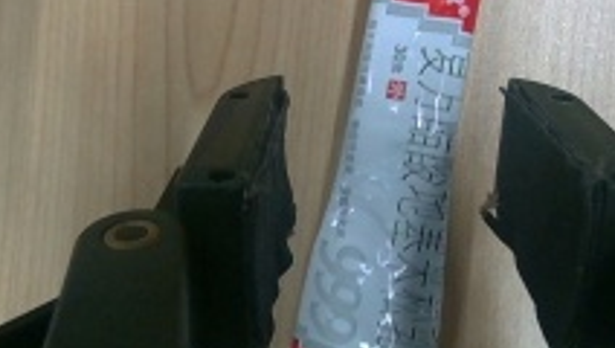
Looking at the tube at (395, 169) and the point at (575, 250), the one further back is the tube at (395, 169).
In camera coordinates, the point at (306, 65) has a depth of 5.4 in.
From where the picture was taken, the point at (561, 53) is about 5.2 in away.
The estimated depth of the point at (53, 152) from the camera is 5.8 in.
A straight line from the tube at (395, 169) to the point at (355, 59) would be 1.1 in long.
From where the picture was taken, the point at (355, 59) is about 5.4 in away.
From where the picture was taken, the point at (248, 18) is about 5.5 in away.
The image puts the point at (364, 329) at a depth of 5.0 in.
